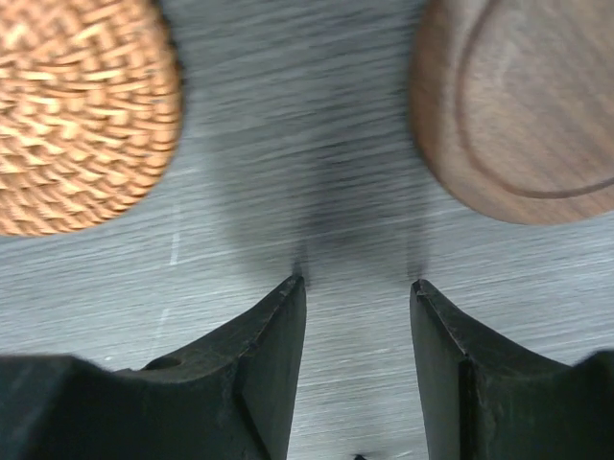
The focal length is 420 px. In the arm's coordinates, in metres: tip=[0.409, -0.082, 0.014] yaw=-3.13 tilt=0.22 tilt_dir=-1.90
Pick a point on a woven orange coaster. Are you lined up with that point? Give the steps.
Woven orange coaster: at (72, 86)
Where the gripper would land: (356, 281)
Error right in the picture ≈ -0.065 m
Error up in the picture ≈ 0.076 m
Picture right, in the arm's axes = (cos(yaw), sin(yaw)) = (cos(-3.13), sin(-3.13)) = (-1.000, -0.012)
Picture up, in the arm's axes = (-sin(yaw), cos(yaw)) = (0.012, -1.000)
Move = error right × picture right + error up × picture up = -0.065 × (-1.000, -0.012) + 0.076 × (0.012, -1.000) = (0.066, -0.075) m
New position = tip + move = (0.409, -0.082) + (0.066, -0.075) = (0.475, -0.157) m
Distance to move = √(0.066² + (-0.075)²) = 0.100 m
Lined up (within 0.02 m)? 0.100 ≥ 0.02, so no
